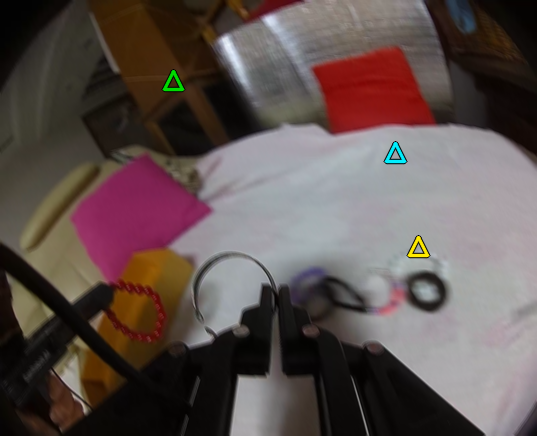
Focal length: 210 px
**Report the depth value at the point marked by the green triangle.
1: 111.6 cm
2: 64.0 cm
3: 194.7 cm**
2

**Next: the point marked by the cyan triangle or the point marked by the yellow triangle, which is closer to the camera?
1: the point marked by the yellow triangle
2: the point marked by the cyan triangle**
1

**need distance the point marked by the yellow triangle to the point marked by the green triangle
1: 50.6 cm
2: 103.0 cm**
2

